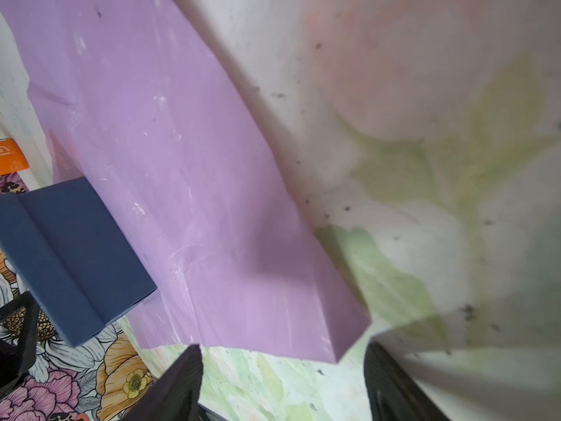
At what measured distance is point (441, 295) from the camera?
6.7 centimetres

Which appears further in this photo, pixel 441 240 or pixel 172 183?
pixel 172 183

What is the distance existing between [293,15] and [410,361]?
109 millimetres

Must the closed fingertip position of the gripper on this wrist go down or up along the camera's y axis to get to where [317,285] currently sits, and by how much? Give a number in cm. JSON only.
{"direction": "up", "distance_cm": 2.7}

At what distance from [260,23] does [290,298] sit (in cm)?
9.5

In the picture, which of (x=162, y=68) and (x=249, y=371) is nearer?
(x=162, y=68)

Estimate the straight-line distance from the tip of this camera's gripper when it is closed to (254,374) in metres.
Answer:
0.109

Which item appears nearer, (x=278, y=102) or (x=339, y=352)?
(x=278, y=102)

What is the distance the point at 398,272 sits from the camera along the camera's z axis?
0.072 meters

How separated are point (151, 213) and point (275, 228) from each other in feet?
0.385

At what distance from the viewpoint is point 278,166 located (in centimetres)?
8.4

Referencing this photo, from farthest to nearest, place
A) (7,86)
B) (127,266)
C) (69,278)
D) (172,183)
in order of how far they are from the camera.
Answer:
(7,86)
(127,266)
(69,278)
(172,183)

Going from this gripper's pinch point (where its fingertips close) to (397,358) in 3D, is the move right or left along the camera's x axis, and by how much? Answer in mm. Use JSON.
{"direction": "right", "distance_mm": 44}

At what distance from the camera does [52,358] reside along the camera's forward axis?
0.573 m

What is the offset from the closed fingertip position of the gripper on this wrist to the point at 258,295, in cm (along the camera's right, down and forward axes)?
(-1.2, -1.3, 3.3)

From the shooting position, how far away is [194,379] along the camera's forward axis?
81 millimetres

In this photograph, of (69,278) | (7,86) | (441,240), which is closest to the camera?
(441,240)

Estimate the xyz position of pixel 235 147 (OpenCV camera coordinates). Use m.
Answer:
(-0.017, -0.022, 0.092)

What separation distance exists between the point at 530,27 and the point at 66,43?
206 mm

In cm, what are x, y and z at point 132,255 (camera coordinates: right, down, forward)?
(-14.4, 4.1, 23.1)

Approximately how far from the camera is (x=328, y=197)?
7.7 centimetres

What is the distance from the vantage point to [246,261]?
118mm

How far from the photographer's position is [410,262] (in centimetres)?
6.9

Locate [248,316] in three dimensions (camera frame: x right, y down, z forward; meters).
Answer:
(-0.019, 0.060, 0.139)

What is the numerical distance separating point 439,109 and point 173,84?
9.6 centimetres

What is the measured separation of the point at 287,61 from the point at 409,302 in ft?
0.255

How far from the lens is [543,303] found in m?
0.053
